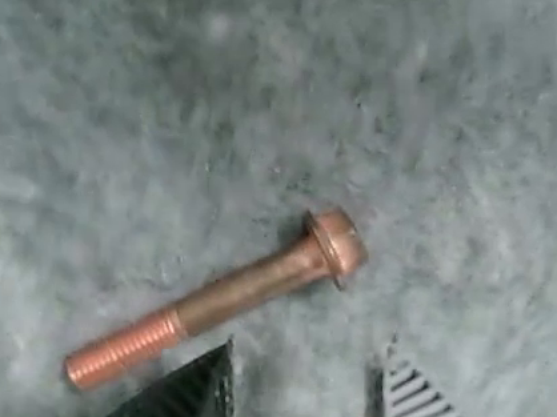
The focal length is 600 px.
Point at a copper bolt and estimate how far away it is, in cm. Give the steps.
Pixel: (220, 299)
Endpoints: (78, 388), (356, 229)
Size in pixels = sqrt((356 - 78)^2 + (388 - 229)^2) = 320 px
Real size: about 8.0 cm
Distance = focal length * real size / size in pixels = 600 * 8.0 / 320 = 15.0 cm
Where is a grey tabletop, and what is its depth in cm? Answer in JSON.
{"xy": [43, 83], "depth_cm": 12.4}
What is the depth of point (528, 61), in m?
0.147
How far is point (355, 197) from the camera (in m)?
0.151
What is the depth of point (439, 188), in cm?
15.6
